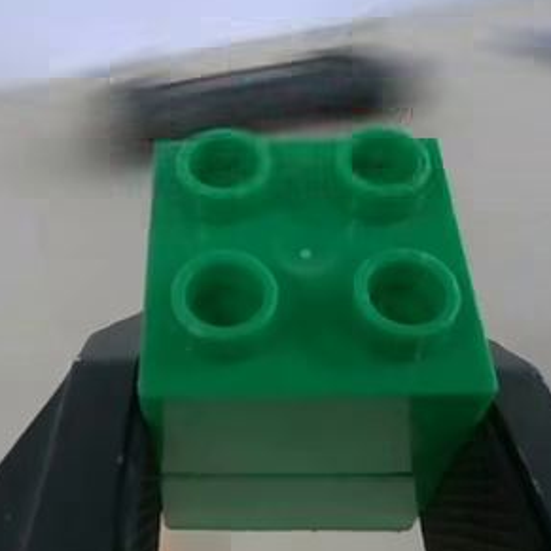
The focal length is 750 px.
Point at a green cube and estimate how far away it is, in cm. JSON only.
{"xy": [317, 356], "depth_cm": 6.9}
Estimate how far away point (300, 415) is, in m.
0.071
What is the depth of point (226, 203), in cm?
7.6
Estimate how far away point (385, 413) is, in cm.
7.0
